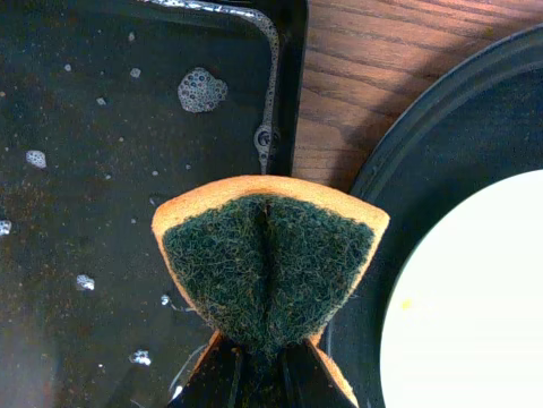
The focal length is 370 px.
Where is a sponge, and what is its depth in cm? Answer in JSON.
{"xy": [269, 238], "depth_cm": 8.2}
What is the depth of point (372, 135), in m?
0.20
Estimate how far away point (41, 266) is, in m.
0.18
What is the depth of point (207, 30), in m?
0.18
